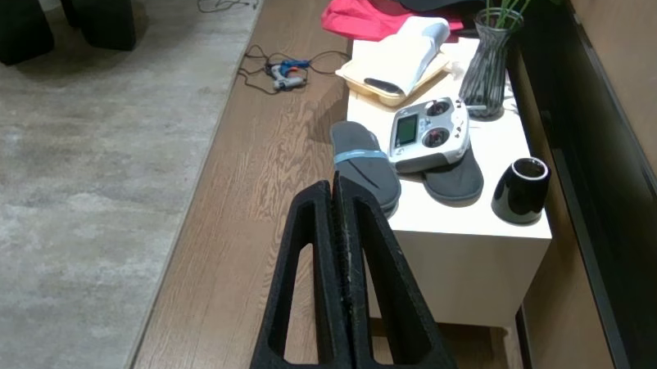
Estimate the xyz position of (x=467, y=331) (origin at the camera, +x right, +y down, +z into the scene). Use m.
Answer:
(0.326, 0.352, 1.272)

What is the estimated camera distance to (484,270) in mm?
1044

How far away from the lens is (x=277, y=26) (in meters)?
2.35

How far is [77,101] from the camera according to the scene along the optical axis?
1943 mm

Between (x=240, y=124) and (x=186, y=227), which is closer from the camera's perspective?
(x=186, y=227)

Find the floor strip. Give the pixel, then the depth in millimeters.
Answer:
[223,233], 1487 millimeters

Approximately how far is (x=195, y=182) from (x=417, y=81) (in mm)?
762

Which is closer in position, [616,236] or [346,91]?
[616,236]

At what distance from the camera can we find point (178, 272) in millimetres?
1382

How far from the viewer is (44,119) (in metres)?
1.87

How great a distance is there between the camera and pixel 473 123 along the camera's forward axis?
3.917 ft

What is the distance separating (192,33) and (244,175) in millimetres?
957

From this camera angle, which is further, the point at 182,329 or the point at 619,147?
the point at 182,329

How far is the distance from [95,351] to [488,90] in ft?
3.59

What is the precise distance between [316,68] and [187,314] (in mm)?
1173

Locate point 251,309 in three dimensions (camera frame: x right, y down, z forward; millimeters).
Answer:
(-198, 312, 1296)

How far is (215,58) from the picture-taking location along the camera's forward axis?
7.072 feet

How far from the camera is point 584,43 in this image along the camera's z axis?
112.1 cm
